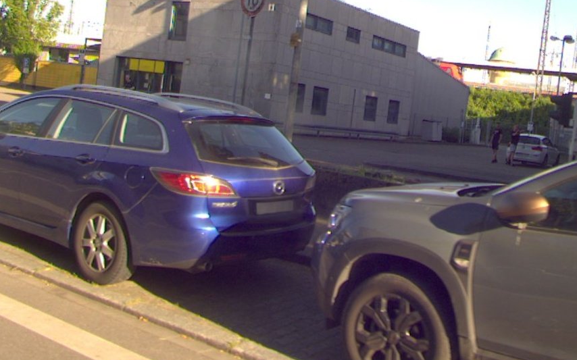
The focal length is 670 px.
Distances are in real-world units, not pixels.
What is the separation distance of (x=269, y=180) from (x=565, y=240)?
8.40ft

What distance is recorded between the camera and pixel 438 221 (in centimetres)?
369

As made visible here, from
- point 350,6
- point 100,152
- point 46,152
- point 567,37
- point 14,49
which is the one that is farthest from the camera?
point 14,49

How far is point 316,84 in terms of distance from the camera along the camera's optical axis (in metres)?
32.6

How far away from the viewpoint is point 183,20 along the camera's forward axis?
4104cm

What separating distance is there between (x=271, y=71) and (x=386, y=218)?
26.9 meters

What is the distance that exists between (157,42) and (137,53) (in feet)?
5.14

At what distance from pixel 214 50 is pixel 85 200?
27509 mm

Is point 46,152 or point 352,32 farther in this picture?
point 352,32

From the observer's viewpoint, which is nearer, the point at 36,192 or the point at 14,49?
the point at 36,192

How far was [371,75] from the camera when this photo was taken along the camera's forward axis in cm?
3641

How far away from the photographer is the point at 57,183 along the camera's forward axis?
19.0 ft

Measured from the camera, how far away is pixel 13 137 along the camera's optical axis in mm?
6355

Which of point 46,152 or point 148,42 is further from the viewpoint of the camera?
point 148,42

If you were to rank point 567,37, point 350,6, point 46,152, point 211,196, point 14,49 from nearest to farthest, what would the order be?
point 211,196 → point 46,152 → point 350,6 → point 567,37 → point 14,49

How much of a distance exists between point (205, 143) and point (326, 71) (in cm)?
2836

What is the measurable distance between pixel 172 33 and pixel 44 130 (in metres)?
29.2

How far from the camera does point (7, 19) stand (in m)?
47.8

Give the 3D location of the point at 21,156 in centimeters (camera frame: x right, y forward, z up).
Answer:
(-231, 616, 21)

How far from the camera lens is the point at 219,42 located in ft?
105

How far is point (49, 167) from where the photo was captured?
5.83 m

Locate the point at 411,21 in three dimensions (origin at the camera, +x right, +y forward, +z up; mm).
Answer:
(7558, 39925, 9370)

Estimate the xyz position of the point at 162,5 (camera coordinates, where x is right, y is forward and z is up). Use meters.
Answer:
(-6.39, 34.58, 8.67)
